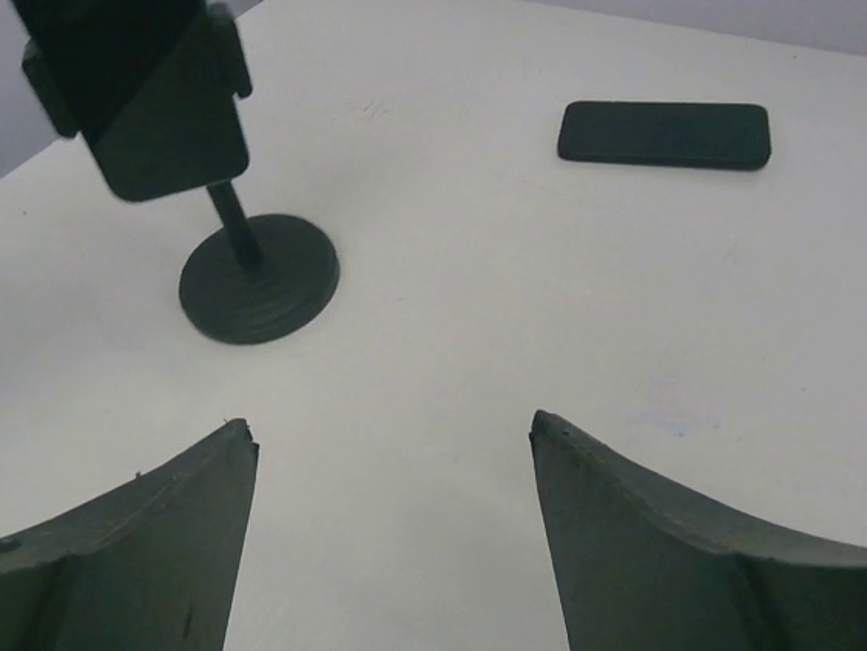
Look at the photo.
### remaining gripper advance to the phone @ <661, 134>? I need it in millimeters. Tell me briefly.
333mm more.

### Does the end effector have to travel left to line up with the phone @ <661, 134>?
No

